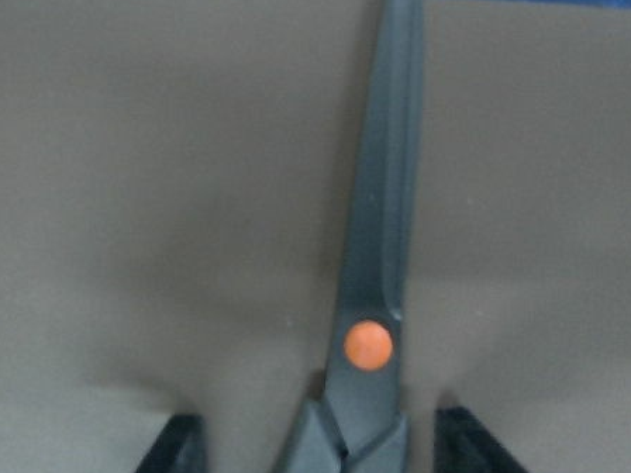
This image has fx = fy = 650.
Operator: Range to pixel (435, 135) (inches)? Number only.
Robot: 5.6
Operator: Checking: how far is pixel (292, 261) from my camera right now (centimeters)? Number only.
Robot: 14.4
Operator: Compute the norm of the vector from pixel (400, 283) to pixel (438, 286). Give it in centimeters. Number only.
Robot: 1.0
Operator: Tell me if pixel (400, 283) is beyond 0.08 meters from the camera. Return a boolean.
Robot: true
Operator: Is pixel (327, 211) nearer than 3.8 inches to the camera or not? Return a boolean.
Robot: false
